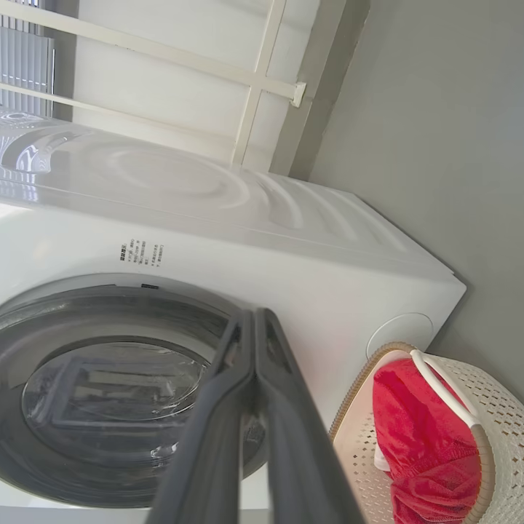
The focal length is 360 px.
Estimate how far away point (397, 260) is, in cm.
50.7
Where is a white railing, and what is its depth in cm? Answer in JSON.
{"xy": [238, 75], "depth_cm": 107.3}
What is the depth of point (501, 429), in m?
0.305
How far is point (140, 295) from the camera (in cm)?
38.5
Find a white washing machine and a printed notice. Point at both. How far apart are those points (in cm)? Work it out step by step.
White washing machine: at (50, 249), depth ~ 39.0 cm
Printed notice: at (141, 253), depth ~ 40.3 cm
Difference in the image plane ~ 9.7 cm
Depth difference = 40.3 - 39.0 = 1.3 cm
Total distance = sqrt(difference in the image plane**2 + depth difference**2) = sqrt(9.7**2 + 1.3**2) = 9.8 cm
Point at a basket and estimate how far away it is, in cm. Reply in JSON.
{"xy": [519, 457], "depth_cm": 29.8}
